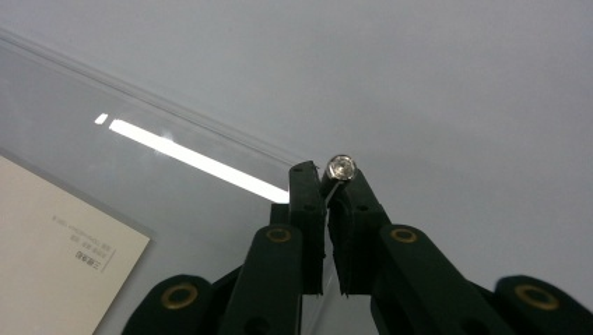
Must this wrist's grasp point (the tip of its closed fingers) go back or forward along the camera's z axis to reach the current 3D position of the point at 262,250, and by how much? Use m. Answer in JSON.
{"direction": "back", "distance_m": 0.046}

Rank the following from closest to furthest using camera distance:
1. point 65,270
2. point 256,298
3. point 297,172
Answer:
point 256,298 < point 297,172 < point 65,270

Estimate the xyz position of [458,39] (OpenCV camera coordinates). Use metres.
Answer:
(0.080, -0.063, 0.150)

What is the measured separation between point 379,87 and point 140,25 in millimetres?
124

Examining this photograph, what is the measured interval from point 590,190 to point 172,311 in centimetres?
16.6

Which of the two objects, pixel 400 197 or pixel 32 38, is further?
pixel 32 38

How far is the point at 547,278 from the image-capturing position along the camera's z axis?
11.9 centimetres

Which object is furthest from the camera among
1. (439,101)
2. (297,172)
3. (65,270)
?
(439,101)

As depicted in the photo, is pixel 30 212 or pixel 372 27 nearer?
pixel 30 212

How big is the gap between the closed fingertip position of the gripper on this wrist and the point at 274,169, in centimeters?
2.7

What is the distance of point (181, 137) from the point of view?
137mm

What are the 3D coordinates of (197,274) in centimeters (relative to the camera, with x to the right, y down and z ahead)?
(-3.9, 4.3, 12.0)

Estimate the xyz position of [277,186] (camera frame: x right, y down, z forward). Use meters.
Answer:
(-0.008, 0.008, 0.130)

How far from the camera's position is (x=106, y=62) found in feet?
0.486

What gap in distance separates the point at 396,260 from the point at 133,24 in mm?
167

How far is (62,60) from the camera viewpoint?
149mm

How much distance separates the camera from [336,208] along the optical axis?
0.288 ft

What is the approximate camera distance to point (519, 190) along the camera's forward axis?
128mm

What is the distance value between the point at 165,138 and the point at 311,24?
9.0cm

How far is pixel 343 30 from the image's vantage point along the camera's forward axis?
0.498 ft

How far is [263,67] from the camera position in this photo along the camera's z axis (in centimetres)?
14.6

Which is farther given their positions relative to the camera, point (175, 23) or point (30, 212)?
point (175, 23)

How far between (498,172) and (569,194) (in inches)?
1.18

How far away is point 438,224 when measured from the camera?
0.125 m

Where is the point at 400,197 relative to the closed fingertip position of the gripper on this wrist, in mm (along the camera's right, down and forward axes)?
(35, 6, 16)

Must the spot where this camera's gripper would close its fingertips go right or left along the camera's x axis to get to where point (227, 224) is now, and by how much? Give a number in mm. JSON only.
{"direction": "left", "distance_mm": 37}
